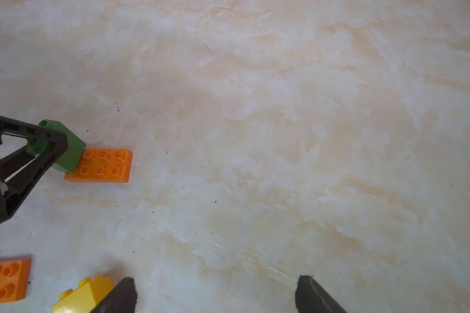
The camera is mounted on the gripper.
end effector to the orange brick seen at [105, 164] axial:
12.9 centimeters.
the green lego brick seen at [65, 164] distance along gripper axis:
11.6 centimeters.
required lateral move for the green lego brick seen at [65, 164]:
Left.
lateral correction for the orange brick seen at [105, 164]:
Left.
